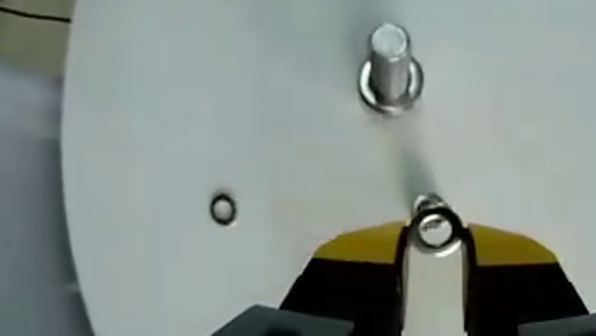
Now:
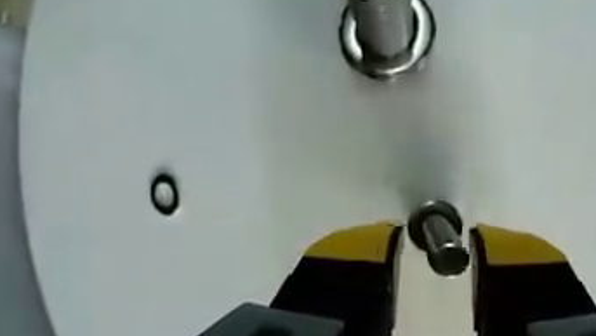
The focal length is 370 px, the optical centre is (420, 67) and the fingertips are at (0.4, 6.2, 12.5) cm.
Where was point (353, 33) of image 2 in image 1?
[367, 80]
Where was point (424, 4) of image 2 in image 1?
[416, 59]
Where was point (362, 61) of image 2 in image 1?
[374, 101]
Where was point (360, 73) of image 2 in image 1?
[372, 110]
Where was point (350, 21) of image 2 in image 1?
[366, 75]
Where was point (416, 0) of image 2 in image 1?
[410, 57]
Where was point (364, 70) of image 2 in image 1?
[375, 107]
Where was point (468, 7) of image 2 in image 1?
[448, 47]
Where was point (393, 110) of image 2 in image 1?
[399, 137]
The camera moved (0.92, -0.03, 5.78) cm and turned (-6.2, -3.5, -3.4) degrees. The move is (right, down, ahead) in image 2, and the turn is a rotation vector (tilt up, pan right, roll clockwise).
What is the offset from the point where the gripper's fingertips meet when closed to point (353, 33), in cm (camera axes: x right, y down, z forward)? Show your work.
Match in image 1: (367, 80)
Lens distortion: small
Without the rotation = (367, 80) rotated by (6.2, 3.5, 3.4) degrees = (390, 37)
Parallax in x = 390 - 353 = 37 px
Pixels from centre = 390 - 420 = -30 px
Depth = (focal length * move right - pixels from centre * move ahead) / parallax = (370 * 0.92 - (-30) * 5.78) / 37 = (340.4 - (-173.4)) / 37 = 513.8 / 37 = 13.9 cm
Right of the camera = (x - centre x) * depth / focal length = (353 - 420) * 13.9 / 370 = -2.5 cm
Down from the camera = (y - centre y) * depth / focal length = (33 - 67) * 13.9 / 370 = -1.3 cm
Offset = (right, down, depth) - fingertips = (-2.5, -1.3, 13.9) - (0.4, 6.2, 12.5) = (-2.9, -7.5, 1.4) cm
Is that point where the fingertips would close? no
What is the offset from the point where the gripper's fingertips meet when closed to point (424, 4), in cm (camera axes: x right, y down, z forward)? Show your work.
Match in image 1: (416, 59)
Lens distortion: small
Without the rotation = (416, 59) rotated by (6.2, 3.5, 3.4) degrees = (440, 19)
Parallax in x = 440 - 424 = 16 px
Pixels from centre = 440 - 420 = 20 px
Depth = (focal length * move right - pixels from centre * move ahead) / parallax = (370 * 0.92 - 20 * 5.78) / 16 = (340.4 - 115.6) / 16 = 224.8 / 16 = 14.1 cm
Right of the camera = (x - centre x) * depth / focal length = (424 - 420) * 14.1 / 370 = 0.2 cm
Down from the camera = (y - centre y) * depth / focal length = (4 - 67) * 14.1 / 370 = -2.4 cm
Offset = (right, down, depth) - fingertips = (0.2, -2.4, 14.1) - (0.4, 6.2, 12.5) = (-0.2, -8.6, 1.6) cm
Is that point where the fingertips would close? no
